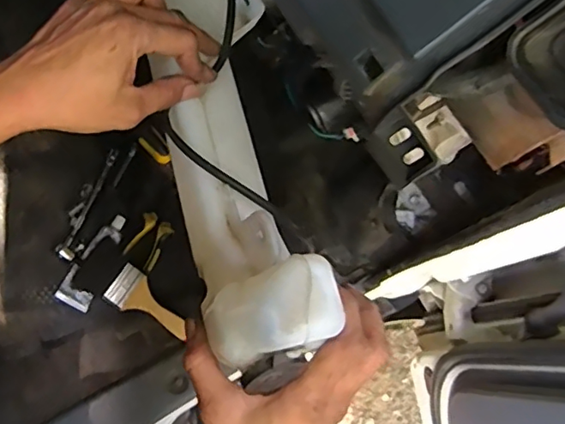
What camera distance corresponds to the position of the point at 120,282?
0.689 m

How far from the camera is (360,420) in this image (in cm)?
139.9

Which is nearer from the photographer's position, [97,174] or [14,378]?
[14,378]

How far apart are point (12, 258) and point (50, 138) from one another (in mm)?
170

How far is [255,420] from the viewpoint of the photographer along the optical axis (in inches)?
14.23

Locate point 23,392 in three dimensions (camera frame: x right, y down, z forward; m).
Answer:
(-0.287, 0.200, 0.582)

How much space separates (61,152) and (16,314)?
0.729 feet

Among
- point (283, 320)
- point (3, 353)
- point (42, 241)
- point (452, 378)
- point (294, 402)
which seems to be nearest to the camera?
point (283, 320)

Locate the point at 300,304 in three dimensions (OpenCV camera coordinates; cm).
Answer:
(0.8, 4.5, 27.9)

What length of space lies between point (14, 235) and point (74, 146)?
5.88 inches

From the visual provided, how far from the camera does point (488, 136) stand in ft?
1.108

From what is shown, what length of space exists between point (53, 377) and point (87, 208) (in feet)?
0.716

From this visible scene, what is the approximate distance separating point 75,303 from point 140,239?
0.118m

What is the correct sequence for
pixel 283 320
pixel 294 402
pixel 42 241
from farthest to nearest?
1. pixel 42 241
2. pixel 294 402
3. pixel 283 320

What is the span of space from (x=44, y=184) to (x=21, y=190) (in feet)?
0.101

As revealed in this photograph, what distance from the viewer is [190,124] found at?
1.368 feet

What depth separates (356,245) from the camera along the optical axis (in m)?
0.792

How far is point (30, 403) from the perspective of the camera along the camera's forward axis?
585mm

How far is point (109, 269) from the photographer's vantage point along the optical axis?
71.1 centimetres

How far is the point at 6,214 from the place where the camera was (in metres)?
0.644

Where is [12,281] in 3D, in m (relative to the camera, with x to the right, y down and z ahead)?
(-0.329, 0.086, 0.632)

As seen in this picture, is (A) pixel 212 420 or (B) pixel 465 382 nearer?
(A) pixel 212 420

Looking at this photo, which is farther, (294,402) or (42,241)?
(42,241)
